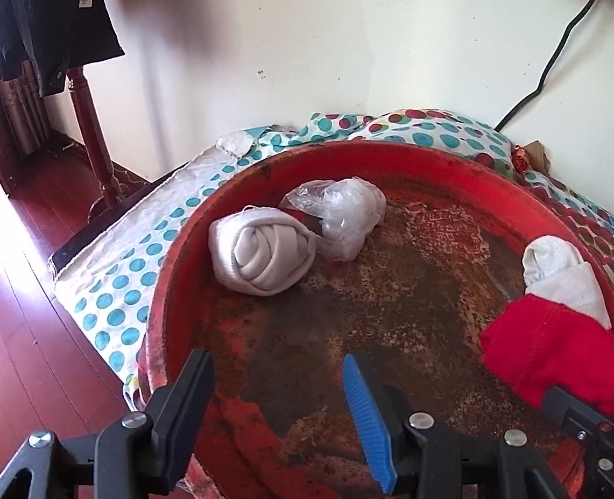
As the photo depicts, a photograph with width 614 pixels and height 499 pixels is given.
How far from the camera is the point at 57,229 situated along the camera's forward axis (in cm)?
109.5

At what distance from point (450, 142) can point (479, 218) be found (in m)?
0.11

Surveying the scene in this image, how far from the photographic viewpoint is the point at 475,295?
0.695ft

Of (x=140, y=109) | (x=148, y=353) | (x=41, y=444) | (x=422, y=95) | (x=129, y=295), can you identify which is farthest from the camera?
(x=140, y=109)

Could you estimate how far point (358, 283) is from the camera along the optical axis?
0.697ft

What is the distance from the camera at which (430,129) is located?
353 mm

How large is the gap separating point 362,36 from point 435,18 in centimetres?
12.5

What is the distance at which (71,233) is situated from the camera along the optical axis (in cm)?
107.8

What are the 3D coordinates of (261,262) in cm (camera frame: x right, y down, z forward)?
(-2.4, 0.7, 17.1)

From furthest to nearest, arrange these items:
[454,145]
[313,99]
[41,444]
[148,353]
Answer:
[313,99], [454,145], [148,353], [41,444]

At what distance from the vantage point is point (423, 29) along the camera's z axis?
0.38 metres

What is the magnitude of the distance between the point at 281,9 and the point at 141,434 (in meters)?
0.63

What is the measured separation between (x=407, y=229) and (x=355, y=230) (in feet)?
0.23

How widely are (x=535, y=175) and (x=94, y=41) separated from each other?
2.804 ft

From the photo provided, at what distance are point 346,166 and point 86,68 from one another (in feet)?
4.36

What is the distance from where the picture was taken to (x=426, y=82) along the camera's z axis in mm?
428

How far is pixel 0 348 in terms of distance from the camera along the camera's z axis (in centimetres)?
68.9

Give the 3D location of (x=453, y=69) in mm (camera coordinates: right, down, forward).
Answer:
(215, -258, 389)

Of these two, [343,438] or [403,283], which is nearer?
[343,438]

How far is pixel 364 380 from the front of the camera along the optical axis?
3.76 inches

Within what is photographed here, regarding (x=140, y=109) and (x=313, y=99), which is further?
(x=140, y=109)

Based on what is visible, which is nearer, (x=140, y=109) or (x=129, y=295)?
(x=129, y=295)

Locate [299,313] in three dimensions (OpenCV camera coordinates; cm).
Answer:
(-0.4, 3.7, 19.3)
